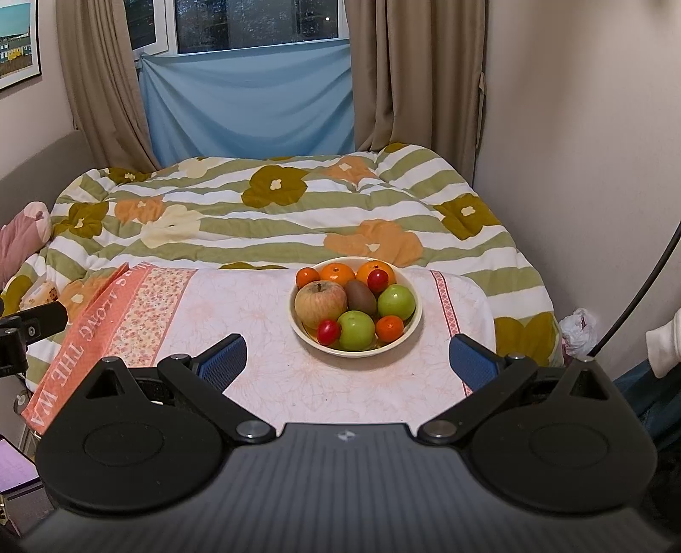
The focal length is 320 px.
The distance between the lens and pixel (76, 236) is 86.8 centimetres.
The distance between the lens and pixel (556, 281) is 94.0 centimetres.
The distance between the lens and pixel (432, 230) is 94.3 centimetres.
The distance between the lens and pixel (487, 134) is 132.7 centimetres.
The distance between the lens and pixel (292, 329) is 46.6 centimetres.
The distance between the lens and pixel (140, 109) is 126.3 centimetres.
